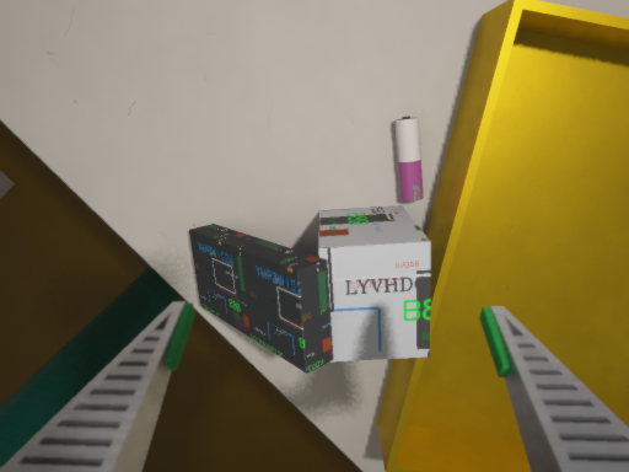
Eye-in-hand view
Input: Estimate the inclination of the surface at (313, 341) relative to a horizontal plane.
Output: 41 degrees.
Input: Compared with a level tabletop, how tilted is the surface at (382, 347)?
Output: 0 degrees.
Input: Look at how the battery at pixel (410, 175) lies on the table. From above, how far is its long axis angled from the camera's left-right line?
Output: 83 degrees.
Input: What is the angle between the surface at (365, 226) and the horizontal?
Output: 90 degrees.
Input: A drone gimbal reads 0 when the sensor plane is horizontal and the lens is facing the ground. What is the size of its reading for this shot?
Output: 16 degrees.
